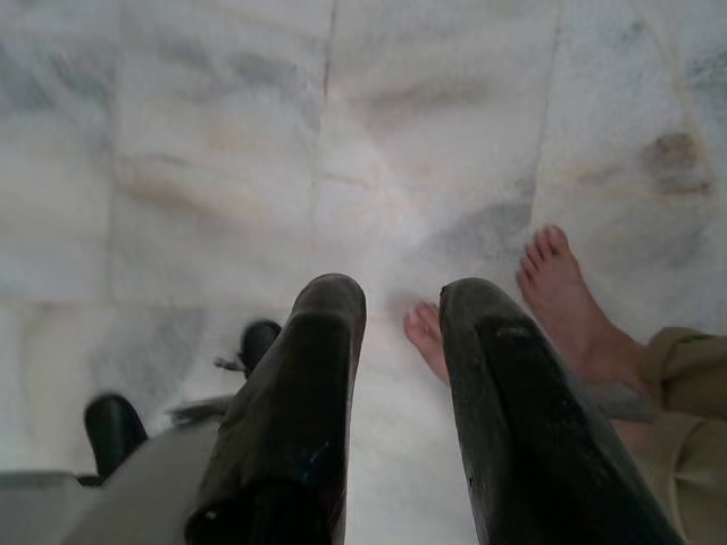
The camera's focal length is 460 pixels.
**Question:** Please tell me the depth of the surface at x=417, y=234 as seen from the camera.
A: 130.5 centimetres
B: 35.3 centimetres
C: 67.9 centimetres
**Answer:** C

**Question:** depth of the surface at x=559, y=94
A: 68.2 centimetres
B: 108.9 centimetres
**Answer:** A

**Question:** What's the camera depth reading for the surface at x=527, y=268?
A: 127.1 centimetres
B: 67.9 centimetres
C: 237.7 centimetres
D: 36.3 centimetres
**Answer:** B

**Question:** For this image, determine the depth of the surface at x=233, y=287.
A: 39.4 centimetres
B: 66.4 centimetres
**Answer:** B

